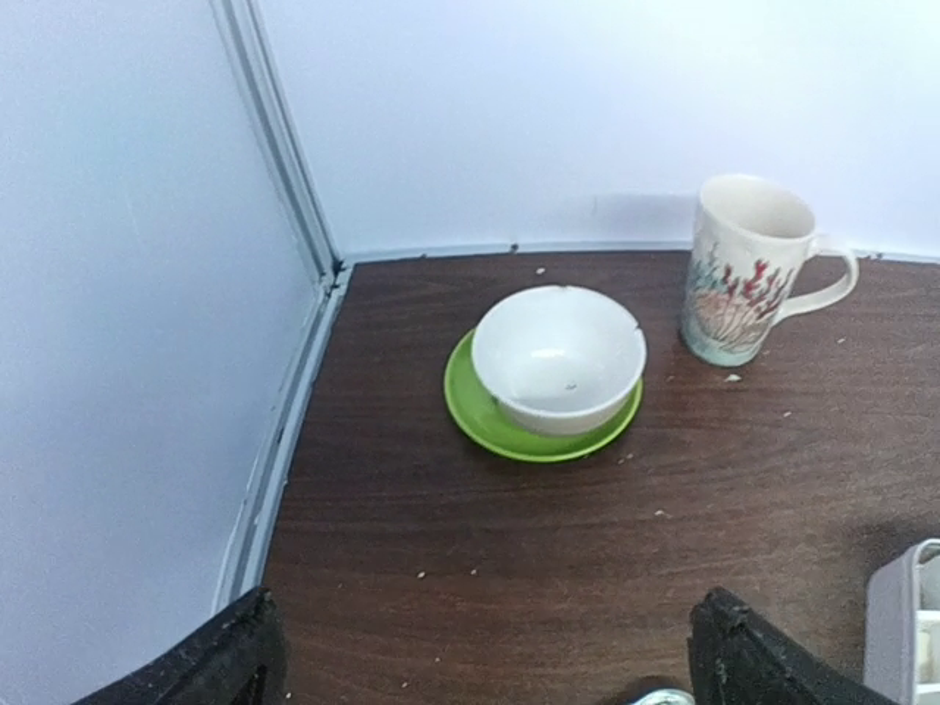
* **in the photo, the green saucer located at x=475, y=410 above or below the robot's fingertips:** Above.
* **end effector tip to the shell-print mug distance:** 29.7 centimetres.
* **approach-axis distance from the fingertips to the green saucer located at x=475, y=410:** 26.1 centimetres.
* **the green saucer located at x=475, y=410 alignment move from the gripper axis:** Left by 0.9 centimetres, down by 9.6 centimetres.
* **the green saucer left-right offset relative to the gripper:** Left by 0.9 centimetres.
